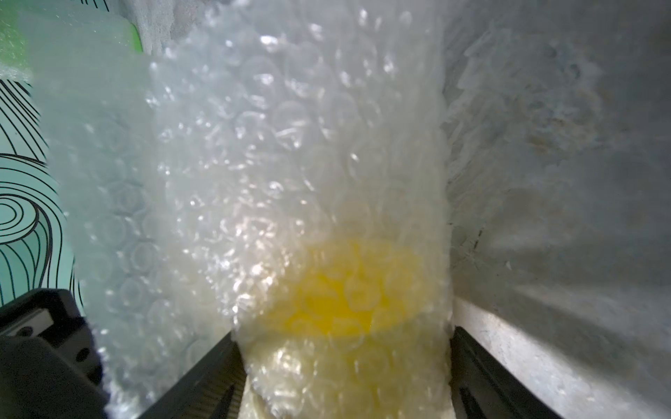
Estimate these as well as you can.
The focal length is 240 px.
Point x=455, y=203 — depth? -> Maybe 10.4 cm.
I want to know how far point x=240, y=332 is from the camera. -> I'd say 8.0 cm.
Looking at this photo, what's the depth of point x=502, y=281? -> Roughly 9.8 cm from the viewpoint.
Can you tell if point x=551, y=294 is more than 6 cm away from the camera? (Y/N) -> Y
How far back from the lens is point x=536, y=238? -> It's 8.9 cm away.
